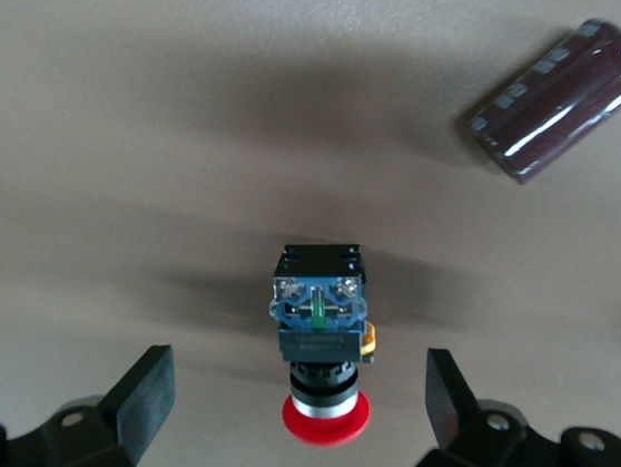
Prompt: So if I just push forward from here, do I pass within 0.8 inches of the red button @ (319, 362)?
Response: Yes

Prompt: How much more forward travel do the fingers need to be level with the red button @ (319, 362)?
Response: 0.4 inches

